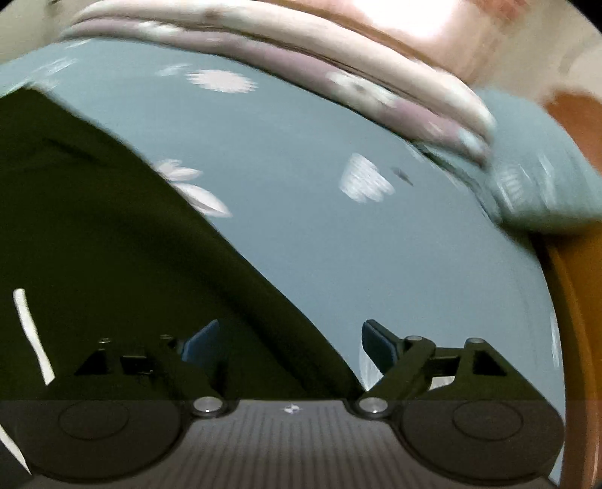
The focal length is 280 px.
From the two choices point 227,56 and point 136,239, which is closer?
point 136,239

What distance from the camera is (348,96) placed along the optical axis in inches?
23.15

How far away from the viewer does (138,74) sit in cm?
44.4

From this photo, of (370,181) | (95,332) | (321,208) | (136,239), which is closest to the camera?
(95,332)

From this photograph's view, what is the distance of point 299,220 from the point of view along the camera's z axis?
0.978 feet

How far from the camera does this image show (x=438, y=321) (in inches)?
10.80

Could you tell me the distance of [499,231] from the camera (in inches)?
19.19

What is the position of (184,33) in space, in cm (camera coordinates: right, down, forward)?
(-34.2, -70.4, 60.7)

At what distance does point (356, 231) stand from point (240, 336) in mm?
197

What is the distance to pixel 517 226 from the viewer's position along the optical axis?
0.553 metres

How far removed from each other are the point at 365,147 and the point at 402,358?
477 millimetres

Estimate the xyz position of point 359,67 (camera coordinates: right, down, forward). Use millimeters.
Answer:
(165, -476, 561)

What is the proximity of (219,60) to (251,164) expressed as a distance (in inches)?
20.63

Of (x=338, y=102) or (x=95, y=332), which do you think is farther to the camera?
(x=338, y=102)

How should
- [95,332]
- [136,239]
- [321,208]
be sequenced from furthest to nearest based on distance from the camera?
[321,208] → [136,239] → [95,332]

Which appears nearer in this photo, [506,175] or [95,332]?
[95,332]

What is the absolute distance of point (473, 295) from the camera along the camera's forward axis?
1.061 feet

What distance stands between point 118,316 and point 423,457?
191 millimetres

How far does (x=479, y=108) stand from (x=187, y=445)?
80.8 centimetres

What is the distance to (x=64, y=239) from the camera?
7.34 inches

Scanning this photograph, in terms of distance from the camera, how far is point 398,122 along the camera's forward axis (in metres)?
0.585

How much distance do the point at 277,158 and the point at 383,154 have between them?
9.55 inches

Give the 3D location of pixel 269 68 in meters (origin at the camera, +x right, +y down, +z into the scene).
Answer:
(-0.063, -0.503, 0.611)
